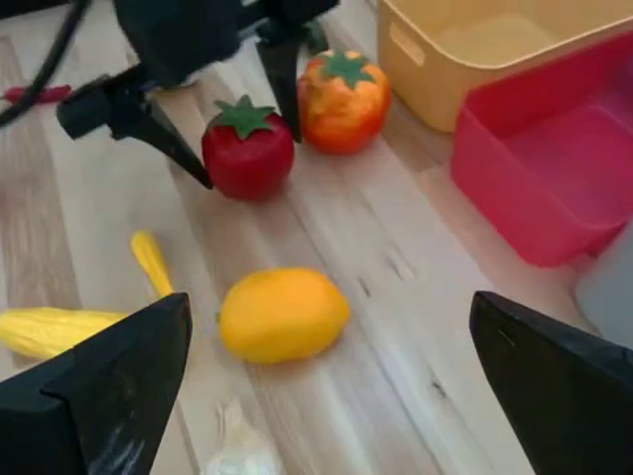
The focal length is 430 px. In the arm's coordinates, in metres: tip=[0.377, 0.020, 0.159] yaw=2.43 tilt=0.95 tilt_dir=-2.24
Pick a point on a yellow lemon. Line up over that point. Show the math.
Yellow lemon: at (284, 314)
Spot straight below the gripper: (323, 430)
Gap right in the picture ~ -0.020 m
Gap up in the picture ~ 0.050 m
Picture right, in the arm's axes = (cos(yaw), sin(yaw)) = (cos(2.43), sin(2.43)) = (-0.757, 0.653)
Picture up, in the arm's axes = (-sin(yaw), cos(yaw)) = (-0.653, -0.757)
Move = gap right * picture right + gap up * picture up = -0.020 * (-0.757, 0.653) + 0.050 * (-0.653, -0.757) = (-0.018, -0.051) m
Target = tip + move = (0.377, 0.020) + (-0.018, -0.051) = (0.359, -0.031) m
Length of the move = sqrt((-0.018)**2 + (-0.051)**2) = 0.054 m
Already lined up (within 0.02 m)? 0.054 >= 0.02, so no
